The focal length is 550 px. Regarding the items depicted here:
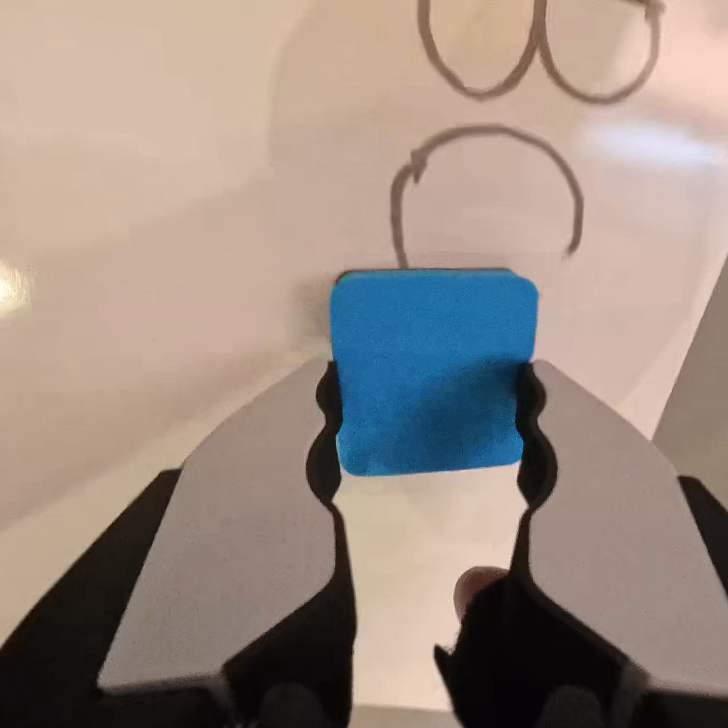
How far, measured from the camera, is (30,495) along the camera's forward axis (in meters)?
0.169

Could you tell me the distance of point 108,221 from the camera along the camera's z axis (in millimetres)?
147

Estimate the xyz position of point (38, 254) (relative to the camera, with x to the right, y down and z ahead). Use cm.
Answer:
(-7.8, -2.6, 14.9)

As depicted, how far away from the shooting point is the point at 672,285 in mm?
149

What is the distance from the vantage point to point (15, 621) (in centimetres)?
18.2

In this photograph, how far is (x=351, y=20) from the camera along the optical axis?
0.133m

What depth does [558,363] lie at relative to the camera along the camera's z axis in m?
0.156

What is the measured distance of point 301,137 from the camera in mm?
140

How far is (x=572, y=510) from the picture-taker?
0.263 feet

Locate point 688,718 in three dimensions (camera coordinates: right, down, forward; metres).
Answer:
(0.035, 0.038, 0.052)

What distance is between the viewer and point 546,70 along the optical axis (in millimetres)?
134
